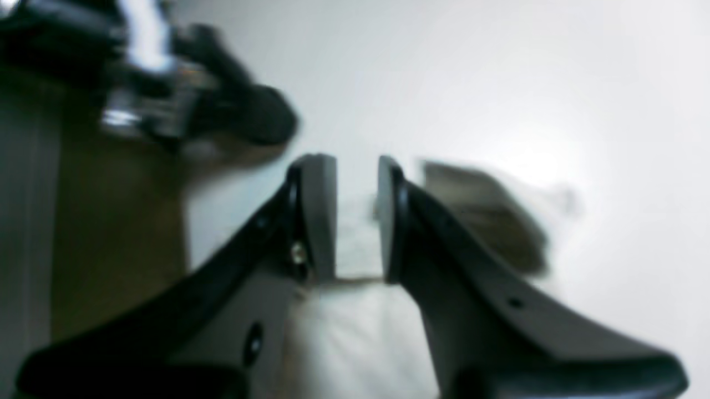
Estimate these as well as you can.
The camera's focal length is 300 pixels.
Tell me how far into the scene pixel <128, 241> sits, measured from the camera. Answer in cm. 123.2 cm from the camera.
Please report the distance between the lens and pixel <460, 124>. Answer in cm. Close to 23.3 cm.
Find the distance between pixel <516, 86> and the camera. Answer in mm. About 231 mm from the camera.
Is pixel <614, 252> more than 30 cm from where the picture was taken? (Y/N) N.
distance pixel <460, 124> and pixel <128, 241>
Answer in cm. approx 143.6 cm
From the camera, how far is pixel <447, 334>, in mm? It's about 72 mm away.
